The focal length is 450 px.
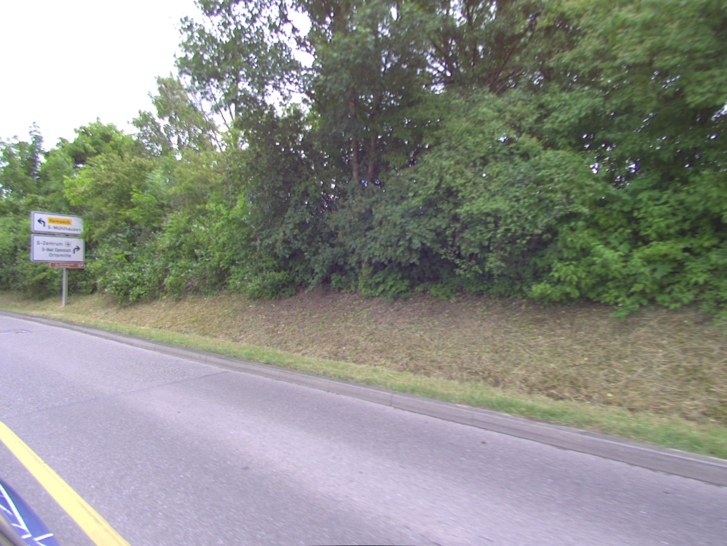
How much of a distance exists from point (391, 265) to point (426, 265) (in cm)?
90

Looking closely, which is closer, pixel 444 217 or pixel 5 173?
pixel 444 217

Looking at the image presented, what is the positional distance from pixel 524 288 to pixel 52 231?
1801cm

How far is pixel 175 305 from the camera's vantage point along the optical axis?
13465mm

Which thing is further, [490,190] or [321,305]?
[321,305]

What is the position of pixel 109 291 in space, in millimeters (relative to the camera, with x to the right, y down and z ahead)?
(-8374, 612, 15024)

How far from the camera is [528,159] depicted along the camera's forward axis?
259 inches

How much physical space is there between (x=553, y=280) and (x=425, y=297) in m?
2.28

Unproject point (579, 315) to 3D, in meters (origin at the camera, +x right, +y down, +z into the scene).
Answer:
(3.02, 0.59, 6.32)

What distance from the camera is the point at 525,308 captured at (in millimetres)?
6924

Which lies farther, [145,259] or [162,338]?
[145,259]

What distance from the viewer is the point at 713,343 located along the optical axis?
503 centimetres

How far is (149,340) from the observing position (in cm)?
927

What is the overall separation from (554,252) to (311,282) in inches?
205

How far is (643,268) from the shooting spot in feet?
18.3

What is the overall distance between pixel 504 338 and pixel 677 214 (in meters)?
2.64

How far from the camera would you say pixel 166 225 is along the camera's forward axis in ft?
45.5

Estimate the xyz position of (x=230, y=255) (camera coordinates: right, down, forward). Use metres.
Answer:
(-3.51, -0.44, 11.97)

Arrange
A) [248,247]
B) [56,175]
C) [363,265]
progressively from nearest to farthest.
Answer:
[363,265] → [248,247] → [56,175]

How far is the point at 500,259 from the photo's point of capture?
21.9ft

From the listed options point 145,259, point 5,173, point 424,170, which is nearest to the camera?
point 424,170

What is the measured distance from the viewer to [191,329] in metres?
11.3

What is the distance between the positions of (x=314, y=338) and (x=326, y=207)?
3233 mm
